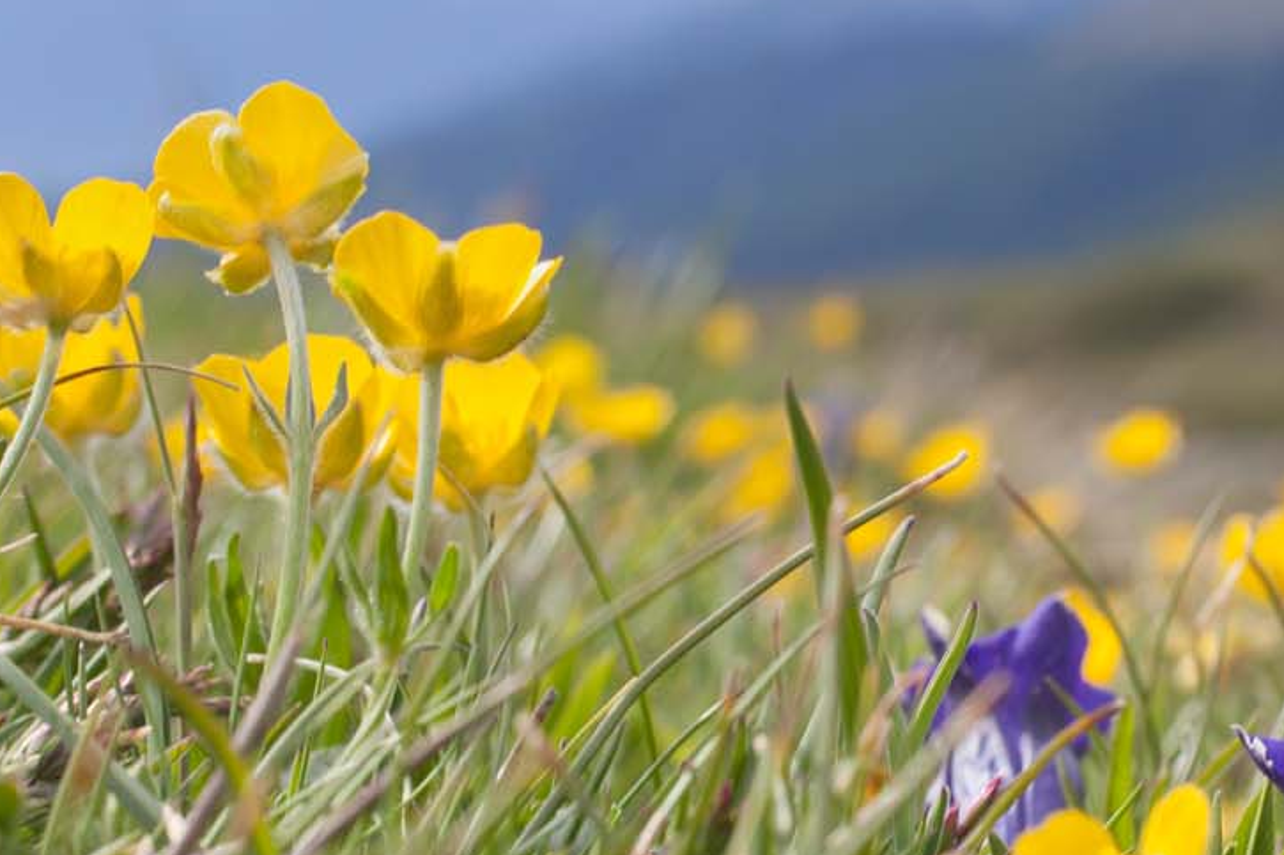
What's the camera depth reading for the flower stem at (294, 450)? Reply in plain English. The image puts the flower stem at (294, 450) at a depth of 33.5cm.
